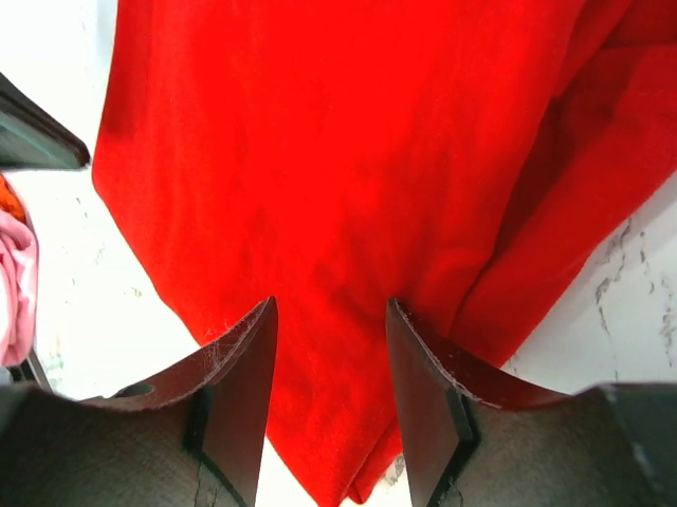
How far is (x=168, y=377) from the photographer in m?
0.083

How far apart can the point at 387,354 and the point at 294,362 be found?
4.6 cm

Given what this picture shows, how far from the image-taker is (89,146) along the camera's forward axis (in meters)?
0.339

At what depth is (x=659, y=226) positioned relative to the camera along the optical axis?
0.102m

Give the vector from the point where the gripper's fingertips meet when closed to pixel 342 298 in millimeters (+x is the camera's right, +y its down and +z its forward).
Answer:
(4, -4, 10)

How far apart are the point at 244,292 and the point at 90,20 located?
10.34 inches

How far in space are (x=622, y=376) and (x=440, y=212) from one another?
67 mm

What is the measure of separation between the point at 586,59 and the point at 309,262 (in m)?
0.111

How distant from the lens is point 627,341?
0.360 ft

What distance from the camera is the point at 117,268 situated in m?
0.333

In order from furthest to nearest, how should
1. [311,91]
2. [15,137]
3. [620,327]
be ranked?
[15,137] > [311,91] > [620,327]

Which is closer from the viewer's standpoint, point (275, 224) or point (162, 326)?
point (275, 224)

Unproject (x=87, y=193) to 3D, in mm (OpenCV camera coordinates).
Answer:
(-216, -53, 355)

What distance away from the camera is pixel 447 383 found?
0.255 feet

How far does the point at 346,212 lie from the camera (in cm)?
15.2

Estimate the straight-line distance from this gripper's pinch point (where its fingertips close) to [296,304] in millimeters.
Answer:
29

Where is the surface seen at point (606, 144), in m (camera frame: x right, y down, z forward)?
(0.066, -0.027, 0.101)

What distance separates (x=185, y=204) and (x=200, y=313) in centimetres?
5.7

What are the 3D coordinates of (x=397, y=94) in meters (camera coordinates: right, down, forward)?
(0.019, -0.051, 0.131)

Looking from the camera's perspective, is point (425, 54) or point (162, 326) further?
point (162, 326)

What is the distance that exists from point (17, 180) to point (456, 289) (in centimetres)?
58.2

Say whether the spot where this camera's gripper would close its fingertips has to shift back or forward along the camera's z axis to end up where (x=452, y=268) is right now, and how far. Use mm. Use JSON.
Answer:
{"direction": "back", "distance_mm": 22}

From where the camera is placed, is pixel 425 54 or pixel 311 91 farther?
pixel 311 91

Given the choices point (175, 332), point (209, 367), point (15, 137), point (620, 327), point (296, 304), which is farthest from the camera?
point (175, 332)

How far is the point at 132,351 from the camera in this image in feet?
1.105

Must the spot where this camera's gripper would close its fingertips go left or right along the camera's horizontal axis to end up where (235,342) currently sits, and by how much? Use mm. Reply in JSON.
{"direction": "left", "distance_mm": 24}

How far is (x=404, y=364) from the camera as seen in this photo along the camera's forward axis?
0.114 m
